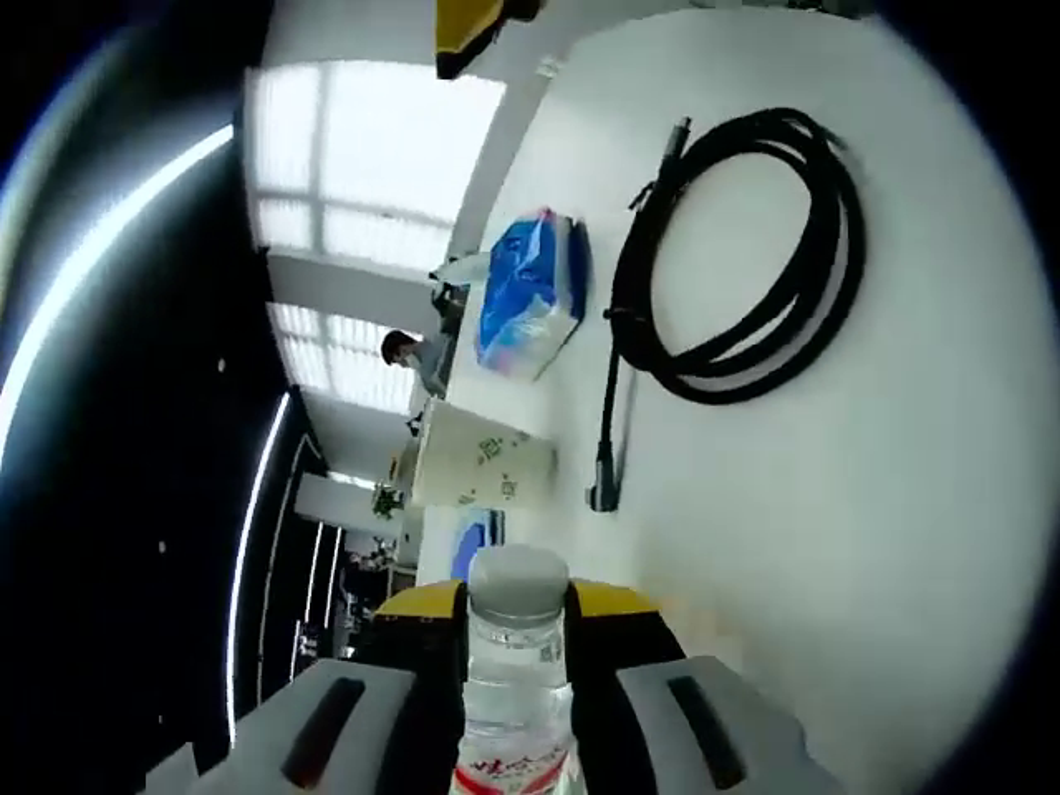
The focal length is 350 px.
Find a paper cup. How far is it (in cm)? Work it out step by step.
Position in the image: (476, 462)
Endpoints: (478, 506), (492, 421)
Size in pixels = √((492 - 478)² + (506 - 421)²) = 86 px
Actual size ≈ 5.4 cm
Depth = focal length · actual size / size in pixels = 350 · 5.4 / 86 = 22.0 cm
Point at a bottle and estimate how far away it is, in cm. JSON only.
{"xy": [520, 683], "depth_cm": 10.6}
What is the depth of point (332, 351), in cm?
361.8
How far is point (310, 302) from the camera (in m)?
2.874
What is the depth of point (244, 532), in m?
2.920
